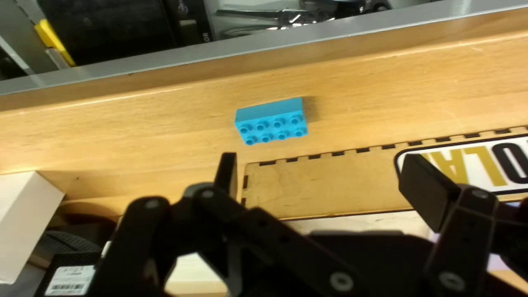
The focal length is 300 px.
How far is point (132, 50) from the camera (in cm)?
39.4
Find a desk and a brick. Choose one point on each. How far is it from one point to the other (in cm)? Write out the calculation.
Desk: pixel (136, 132), depth: about 33.9 cm
Brick: pixel (271, 121), depth: about 28.6 cm
Difference in the image plane: about 15.0 cm
Depth difference = 33.9 - 28.6 = 5.3 cm
Distance = sqrt(difference in the image plane^2 + depth difference^2) = sqrt(15.0^2 + 5.3^2) = 15.9 cm
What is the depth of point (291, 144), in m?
0.337
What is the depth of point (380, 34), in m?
0.269
